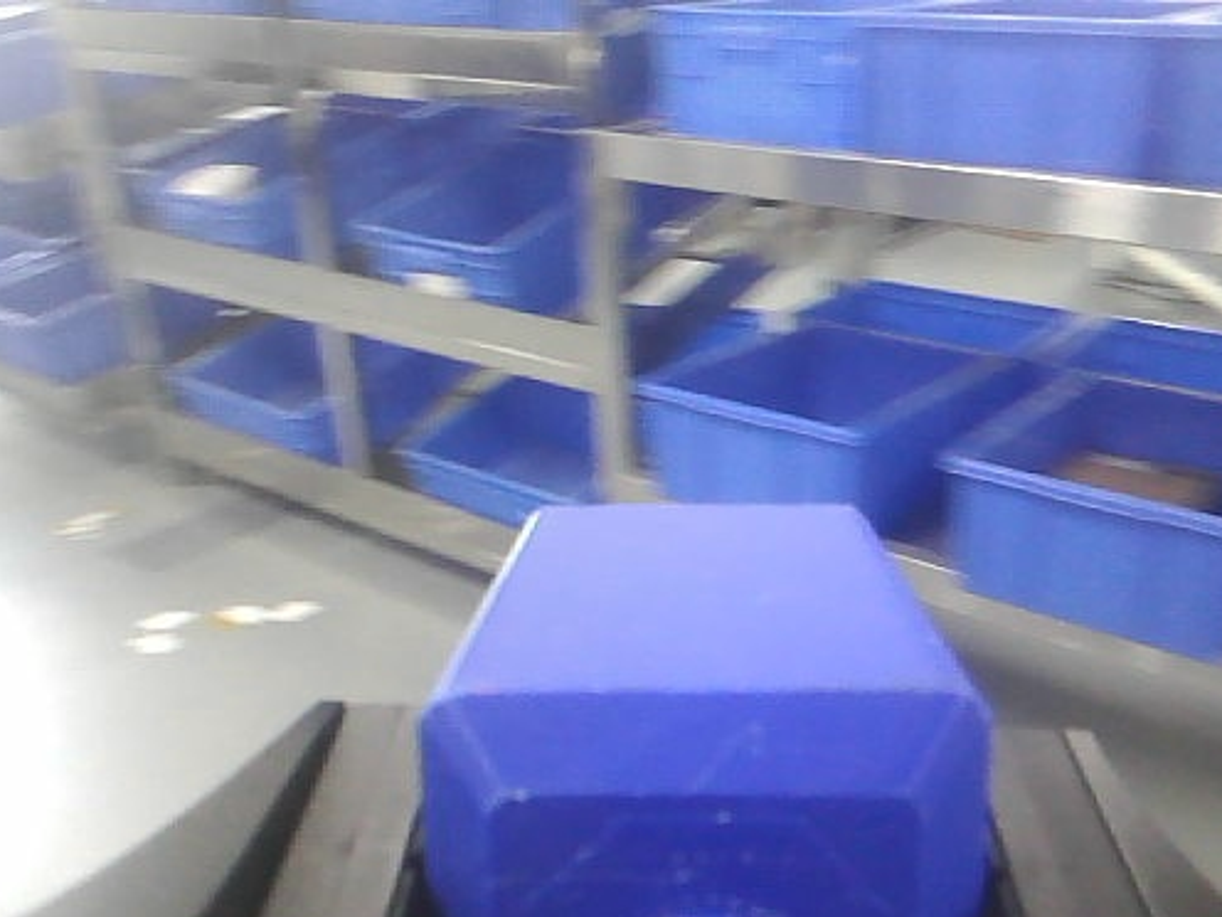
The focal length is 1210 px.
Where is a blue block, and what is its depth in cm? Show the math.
Pixel: (705, 728)
Endpoints: (427, 841), (984, 841)
Apparent size = 984 - 427 = 557 px
Physical size: about 4.2 cm
Distance from the camera = focal length * physical size / apparent size = 1210 * 4.2 / 557 = 9.1 cm
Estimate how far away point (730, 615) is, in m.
0.10
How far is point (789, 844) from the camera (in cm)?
8.8
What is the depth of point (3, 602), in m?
2.52
